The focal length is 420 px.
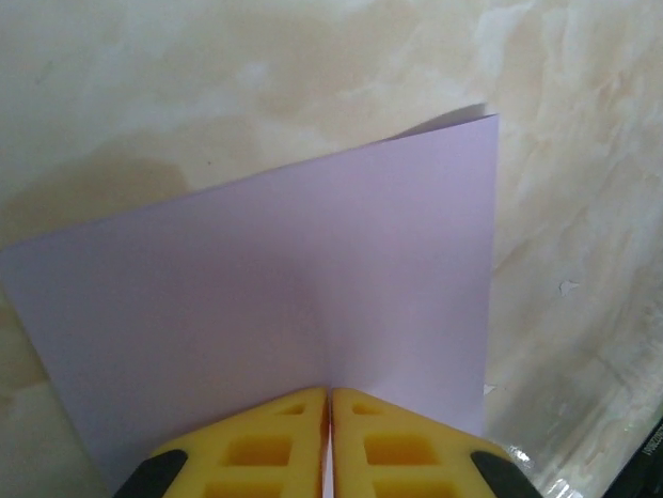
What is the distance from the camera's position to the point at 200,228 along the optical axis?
6.5 centimetres

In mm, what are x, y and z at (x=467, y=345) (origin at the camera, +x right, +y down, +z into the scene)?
(40, 29, 125)

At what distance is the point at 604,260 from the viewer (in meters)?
0.175

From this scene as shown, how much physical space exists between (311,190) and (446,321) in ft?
0.198

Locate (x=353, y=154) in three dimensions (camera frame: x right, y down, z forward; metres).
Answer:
(0.004, -0.018, 0.080)

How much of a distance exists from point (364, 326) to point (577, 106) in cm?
9.4

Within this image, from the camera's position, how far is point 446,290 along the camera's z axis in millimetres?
111

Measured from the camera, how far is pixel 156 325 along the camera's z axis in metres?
0.065

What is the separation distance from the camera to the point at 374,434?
2.80 inches

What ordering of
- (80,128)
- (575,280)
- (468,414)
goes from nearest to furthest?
(80,128) < (468,414) < (575,280)

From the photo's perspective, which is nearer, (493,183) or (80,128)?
(80,128)

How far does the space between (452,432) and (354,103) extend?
60mm

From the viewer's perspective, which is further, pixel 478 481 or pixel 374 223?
pixel 374 223

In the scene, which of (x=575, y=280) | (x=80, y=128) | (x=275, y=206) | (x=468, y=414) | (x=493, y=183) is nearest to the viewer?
(x=80, y=128)

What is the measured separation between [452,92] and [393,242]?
3.5cm

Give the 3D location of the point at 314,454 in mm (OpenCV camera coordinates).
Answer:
(-3, 32, 64)

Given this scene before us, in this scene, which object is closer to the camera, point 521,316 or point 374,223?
point 374,223

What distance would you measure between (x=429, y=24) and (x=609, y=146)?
0.102 m

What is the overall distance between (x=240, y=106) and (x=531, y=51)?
0.263 feet

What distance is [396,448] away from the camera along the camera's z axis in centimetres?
7.3

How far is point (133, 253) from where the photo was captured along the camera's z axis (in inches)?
2.37

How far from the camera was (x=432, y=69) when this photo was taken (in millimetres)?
86

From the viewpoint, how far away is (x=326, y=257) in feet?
0.270
